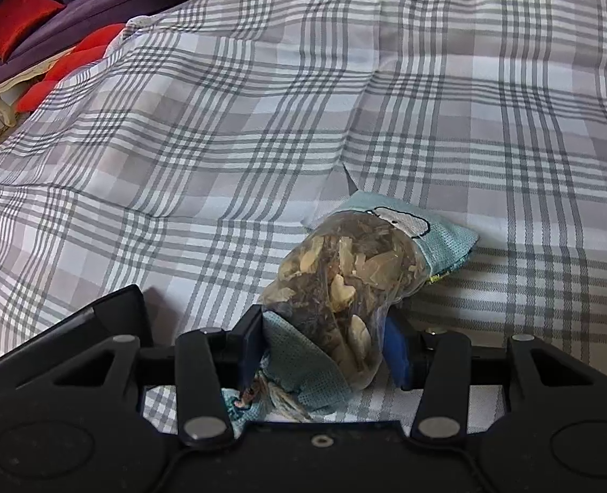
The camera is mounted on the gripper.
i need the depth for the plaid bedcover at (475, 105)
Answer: Its depth is about 27.0 cm.
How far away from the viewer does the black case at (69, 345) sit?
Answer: I'd estimate 20.1 cm.
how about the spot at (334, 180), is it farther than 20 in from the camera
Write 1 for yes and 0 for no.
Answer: 0
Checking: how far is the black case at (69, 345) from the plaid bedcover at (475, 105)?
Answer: The distance is about 32.3 cm.
